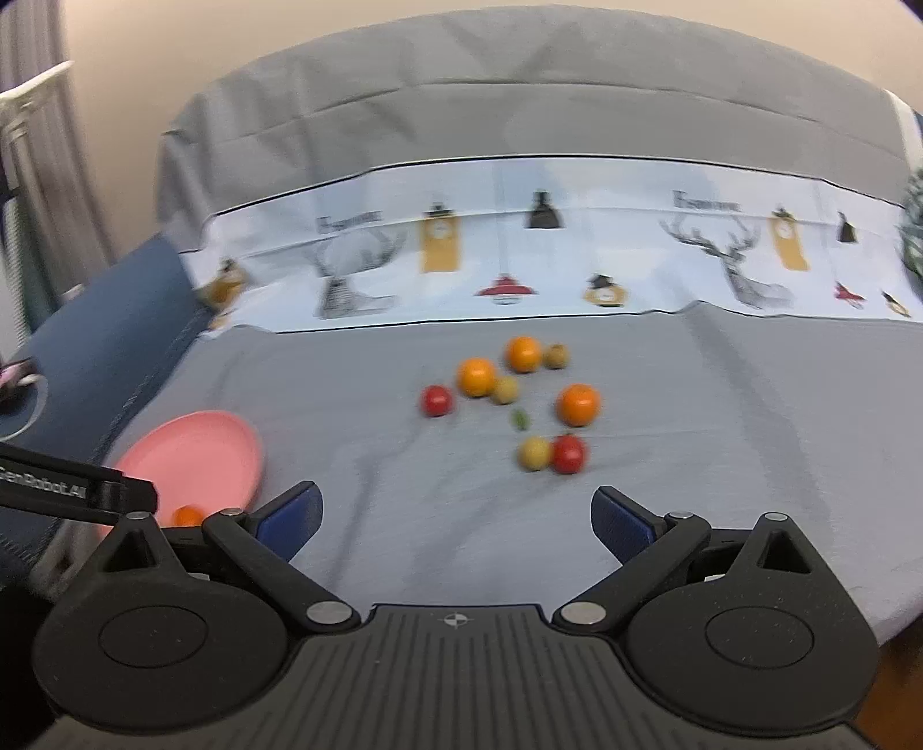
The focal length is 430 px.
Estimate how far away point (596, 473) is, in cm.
34.2
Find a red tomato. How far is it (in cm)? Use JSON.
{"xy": [569, 452], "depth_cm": 34.2}
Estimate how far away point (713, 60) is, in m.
0.487
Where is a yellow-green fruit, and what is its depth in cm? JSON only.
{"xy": [536, 449], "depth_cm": 35.4}
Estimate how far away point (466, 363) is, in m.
0.437
